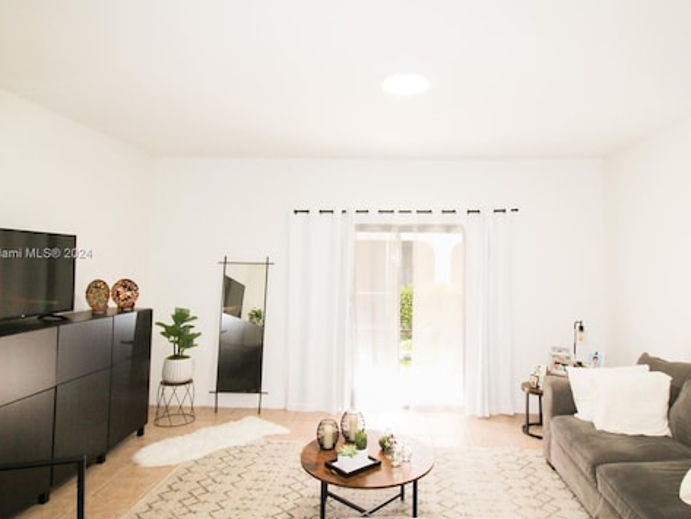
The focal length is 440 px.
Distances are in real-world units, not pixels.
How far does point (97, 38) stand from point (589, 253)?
464 centimetres

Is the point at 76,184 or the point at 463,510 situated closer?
the point at 463,510

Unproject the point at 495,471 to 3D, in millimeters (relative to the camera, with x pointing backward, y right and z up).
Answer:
(-3286, 1149, -1606)

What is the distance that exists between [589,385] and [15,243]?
4.03 m

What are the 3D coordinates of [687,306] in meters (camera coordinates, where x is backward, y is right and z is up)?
(-3.26, 2.67, -0.36)

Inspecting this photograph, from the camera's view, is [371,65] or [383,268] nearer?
[371,65]

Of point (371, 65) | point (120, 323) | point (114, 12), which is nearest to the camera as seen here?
point (114, 12)

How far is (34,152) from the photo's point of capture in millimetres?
3425

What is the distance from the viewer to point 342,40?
2.28 meters

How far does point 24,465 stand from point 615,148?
4978 mm

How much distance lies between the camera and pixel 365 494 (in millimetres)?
2937

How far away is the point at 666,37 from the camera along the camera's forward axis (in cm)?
212

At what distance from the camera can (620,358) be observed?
427 cm

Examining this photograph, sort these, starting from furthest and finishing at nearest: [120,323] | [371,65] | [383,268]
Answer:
[383,268] > [120,323] > [371,65]

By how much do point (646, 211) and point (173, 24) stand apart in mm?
3961

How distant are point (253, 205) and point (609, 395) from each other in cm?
381

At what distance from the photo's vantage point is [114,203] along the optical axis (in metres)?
4.38

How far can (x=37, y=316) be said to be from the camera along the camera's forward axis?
3.18 meters

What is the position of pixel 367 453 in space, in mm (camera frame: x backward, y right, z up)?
(-2751, 144, -1211)

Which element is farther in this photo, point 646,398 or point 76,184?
point 76,184

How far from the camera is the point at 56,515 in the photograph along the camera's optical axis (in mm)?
2812

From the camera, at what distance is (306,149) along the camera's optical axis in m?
4.51

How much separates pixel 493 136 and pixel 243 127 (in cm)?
221
